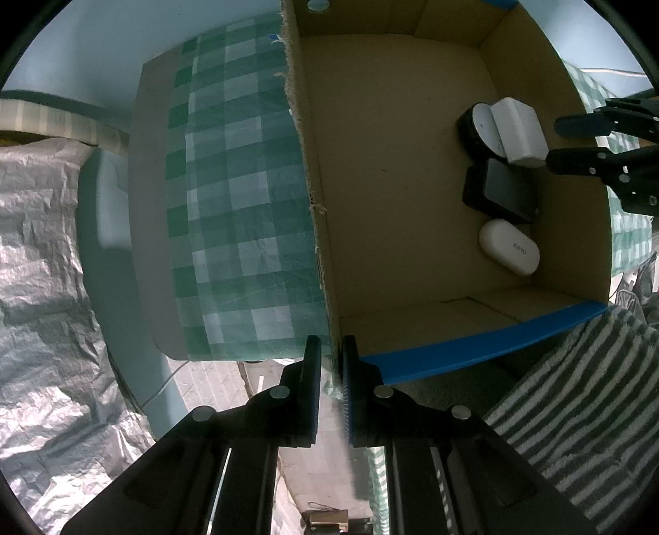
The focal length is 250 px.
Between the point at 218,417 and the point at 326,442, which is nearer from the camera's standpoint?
the point at 218,417

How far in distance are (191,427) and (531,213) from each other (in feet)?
0.917

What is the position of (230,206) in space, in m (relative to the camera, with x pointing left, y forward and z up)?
(0.088, 0.213, 0.065)

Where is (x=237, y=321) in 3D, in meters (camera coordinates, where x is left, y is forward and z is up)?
(0.085, 0.227, -0.041)

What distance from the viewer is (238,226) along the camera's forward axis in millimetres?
215

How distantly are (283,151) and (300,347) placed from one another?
18.1cm

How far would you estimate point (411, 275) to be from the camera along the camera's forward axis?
8.42 inches

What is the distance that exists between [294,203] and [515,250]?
0.209 meters

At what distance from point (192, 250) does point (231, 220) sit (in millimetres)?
50

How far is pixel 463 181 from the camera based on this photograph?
0.660 feet

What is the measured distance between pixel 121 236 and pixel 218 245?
38.5 cm

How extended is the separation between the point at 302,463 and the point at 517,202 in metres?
1.443

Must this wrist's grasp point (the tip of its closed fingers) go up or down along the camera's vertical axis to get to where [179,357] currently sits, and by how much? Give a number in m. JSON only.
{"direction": "down", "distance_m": 0.053}

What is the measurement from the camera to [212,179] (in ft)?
0.684

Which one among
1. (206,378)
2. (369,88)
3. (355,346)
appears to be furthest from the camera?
(206,378)

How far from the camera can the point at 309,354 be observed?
4.37 inches

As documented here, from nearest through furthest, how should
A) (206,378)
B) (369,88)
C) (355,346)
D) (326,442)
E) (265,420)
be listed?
(265,420), (355,346), (369,88), (206,378), (326,442)

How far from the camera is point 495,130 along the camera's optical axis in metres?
0.168

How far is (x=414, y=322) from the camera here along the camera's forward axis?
0.595 ft

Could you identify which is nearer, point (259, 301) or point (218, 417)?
point (218, 417)

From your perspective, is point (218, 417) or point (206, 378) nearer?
point (218, 417)

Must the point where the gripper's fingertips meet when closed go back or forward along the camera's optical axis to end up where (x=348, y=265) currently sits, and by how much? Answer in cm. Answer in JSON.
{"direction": "forward", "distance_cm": 8.3}

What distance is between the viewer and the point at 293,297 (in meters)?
0.223

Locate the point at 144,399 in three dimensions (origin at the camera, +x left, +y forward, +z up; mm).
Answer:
(360, 362, -240)

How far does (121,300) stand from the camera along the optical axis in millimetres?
369

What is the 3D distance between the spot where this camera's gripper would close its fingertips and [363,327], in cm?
6.5

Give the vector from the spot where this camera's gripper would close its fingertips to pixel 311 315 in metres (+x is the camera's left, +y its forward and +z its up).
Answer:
(0.013, 0.095, 0.001)
